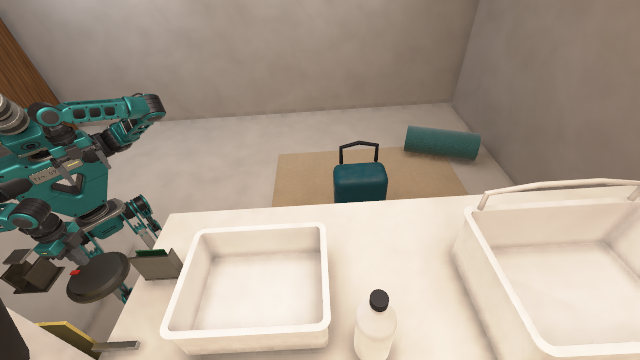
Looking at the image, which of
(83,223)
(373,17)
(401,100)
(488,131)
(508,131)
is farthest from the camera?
(401,100)

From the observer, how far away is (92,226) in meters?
1.26

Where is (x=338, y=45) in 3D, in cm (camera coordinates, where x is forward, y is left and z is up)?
(314.6, -20.4, 148.5)

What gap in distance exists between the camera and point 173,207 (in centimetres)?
247.9

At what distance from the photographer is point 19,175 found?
986mm

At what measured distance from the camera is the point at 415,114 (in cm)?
345.3

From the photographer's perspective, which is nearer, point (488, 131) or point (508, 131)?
point (508, 131)

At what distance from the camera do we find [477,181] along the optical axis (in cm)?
250.9

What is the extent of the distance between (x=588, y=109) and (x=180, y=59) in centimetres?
363.3

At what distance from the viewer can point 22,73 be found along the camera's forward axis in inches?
116.07

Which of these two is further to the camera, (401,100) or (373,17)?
(401,100)

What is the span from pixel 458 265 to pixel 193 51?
3.36m

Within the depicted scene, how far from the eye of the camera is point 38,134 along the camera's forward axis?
37.06 inches

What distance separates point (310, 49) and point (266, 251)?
109.79 inches

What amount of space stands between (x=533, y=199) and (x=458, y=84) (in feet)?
8.71

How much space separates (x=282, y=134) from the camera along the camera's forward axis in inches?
129.16

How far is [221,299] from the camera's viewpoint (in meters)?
0.85

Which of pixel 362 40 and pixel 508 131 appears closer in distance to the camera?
pixel 508 131

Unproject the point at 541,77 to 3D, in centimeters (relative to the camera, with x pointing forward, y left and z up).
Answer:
(208.5, -162.1, 75.0)

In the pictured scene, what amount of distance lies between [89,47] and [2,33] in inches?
26.68

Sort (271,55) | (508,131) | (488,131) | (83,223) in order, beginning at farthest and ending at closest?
(271,55), (488,131), (508,131), (83,223)

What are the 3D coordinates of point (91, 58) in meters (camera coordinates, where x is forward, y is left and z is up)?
(3.156, 2.531, 1.346)

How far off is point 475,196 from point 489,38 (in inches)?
91.08
